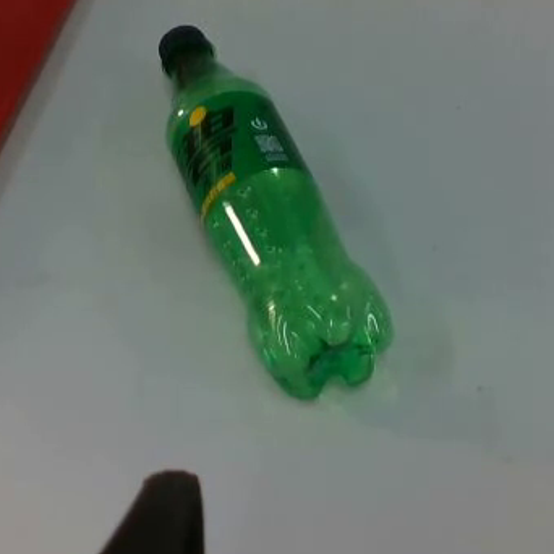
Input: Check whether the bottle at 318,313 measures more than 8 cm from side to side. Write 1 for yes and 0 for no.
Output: 0
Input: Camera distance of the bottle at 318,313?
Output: 43.8 cm
